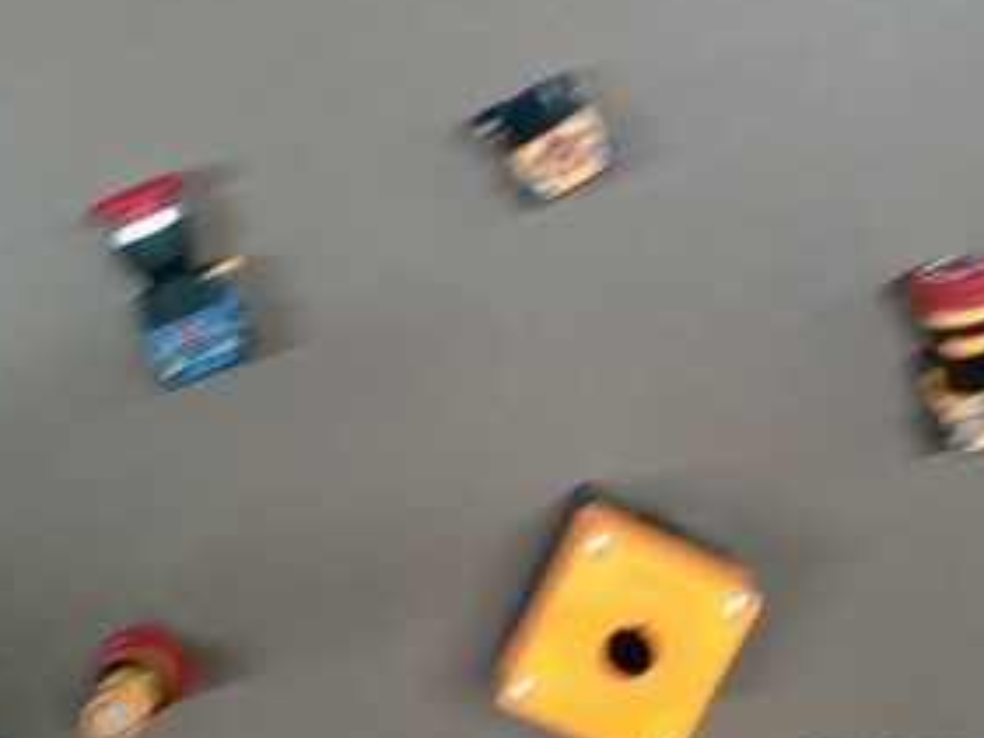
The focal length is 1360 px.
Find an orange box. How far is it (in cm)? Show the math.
Pixel: (639, 617)
Opposite edges: (536, 595), (718, 685)
Size in pixels = √((718 - 536)² + (685 - 595)²) = 203 px
Actual size ≈ 7.8 cm
Depth = focal length · actual size / size in pixels = 1360 · 7.8 / 203 = 52.3 cm
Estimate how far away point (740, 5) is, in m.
0.532
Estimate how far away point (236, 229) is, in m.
0.541
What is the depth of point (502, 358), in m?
0.553
